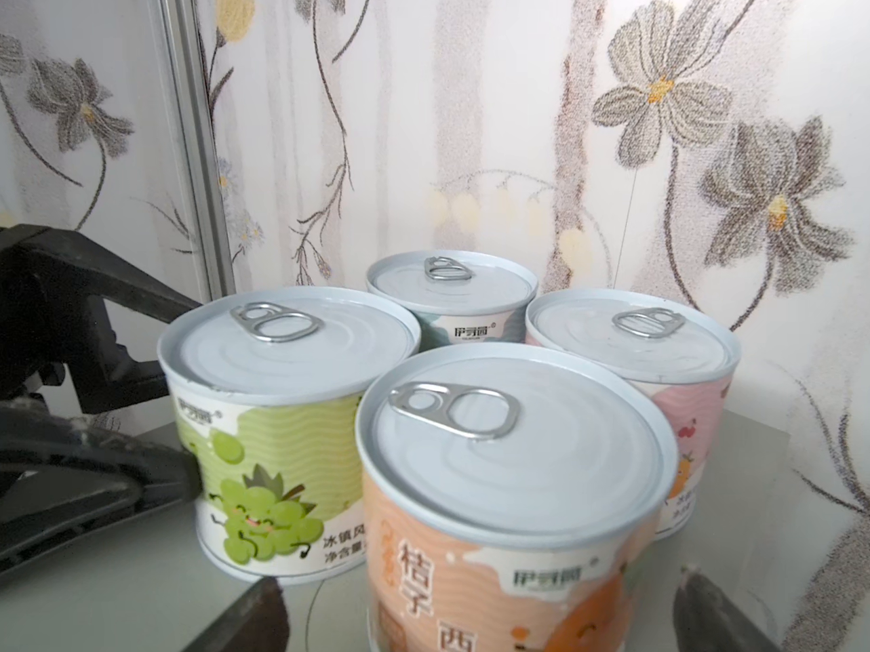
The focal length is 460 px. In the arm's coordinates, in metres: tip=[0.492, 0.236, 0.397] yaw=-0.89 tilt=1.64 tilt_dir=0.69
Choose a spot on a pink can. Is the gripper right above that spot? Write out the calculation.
Pink can: at (654, 340)
Spot straight below the gripper: (474, 605)
Offset right in the image ≈ 0.062 m
Offset up in the image ≈ 0.083 m
Image right, in the arm's axes = (cos(yaw), sin(yaw)) = (cos(-0.89), sin(-0.89)) = (0.629, -0.777)
Image up, in the arm's axes = (-sin(yaw), cos(yaw)) = (0.777, 0.629)
Move = offset right × image right + offset up × image up = 0.062 × (0.629, -0.777) + 0.083 × (0.777, 0.629) = (0.103, 0.004) m
Target = tip + move = (0.492, 0.236) + (0.103, 0.004) = (0.595, 0.240) m
Distance to move = √(0.103² + 0.004²) = 0.103 m
Lined up (within 0.02 m)? 0.103 ≥ 0.02, so no
